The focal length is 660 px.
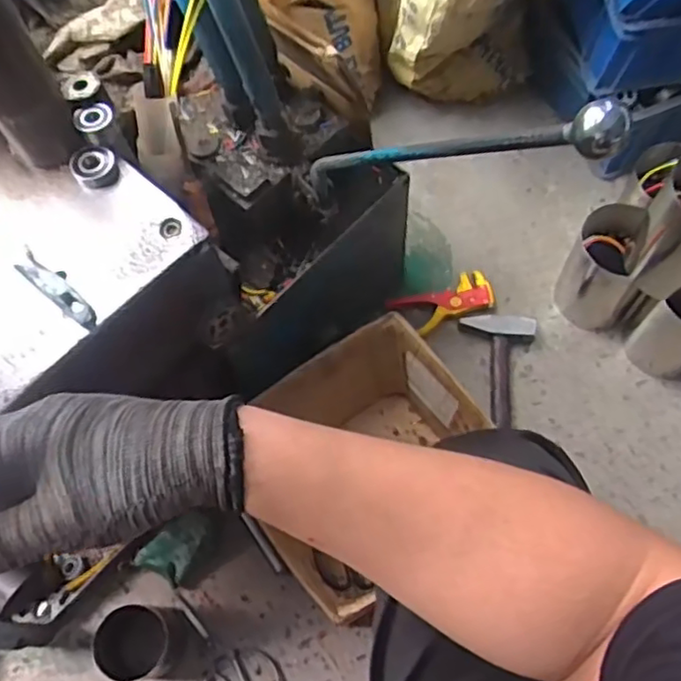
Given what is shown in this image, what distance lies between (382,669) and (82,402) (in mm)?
301

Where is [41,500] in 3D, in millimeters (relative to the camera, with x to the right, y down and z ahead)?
(-141, 76, 314)

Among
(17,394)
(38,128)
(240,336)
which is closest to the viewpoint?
(17,394)

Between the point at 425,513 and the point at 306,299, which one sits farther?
the point at 306,299

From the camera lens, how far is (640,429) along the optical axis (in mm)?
981

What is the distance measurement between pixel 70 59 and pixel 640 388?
89.4 centimetres

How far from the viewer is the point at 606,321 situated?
1021 mm

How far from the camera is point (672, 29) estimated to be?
972 millimetres

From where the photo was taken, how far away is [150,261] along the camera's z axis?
59.3 centimetres

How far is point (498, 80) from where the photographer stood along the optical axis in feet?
4.067

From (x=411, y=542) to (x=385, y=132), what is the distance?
1.121m

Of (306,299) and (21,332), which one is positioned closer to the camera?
(21,332)

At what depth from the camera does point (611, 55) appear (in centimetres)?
98.8

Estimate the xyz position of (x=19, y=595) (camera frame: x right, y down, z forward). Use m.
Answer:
(-0.422, 0.337, 0.870)

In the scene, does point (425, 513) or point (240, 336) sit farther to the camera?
point (240, 336)

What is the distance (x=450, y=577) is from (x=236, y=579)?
2.115ft

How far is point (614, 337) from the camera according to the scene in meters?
1.034

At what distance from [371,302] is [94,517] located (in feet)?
2.369

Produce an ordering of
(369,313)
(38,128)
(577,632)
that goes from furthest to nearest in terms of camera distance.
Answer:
1. (369,313)
2. (38,128)
3. (577,632)

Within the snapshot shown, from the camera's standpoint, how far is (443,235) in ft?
3.690

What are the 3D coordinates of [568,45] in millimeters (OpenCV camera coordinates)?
(378, -486, 1103)

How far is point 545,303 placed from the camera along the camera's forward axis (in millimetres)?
1092

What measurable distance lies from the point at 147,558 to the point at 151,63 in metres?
0.626
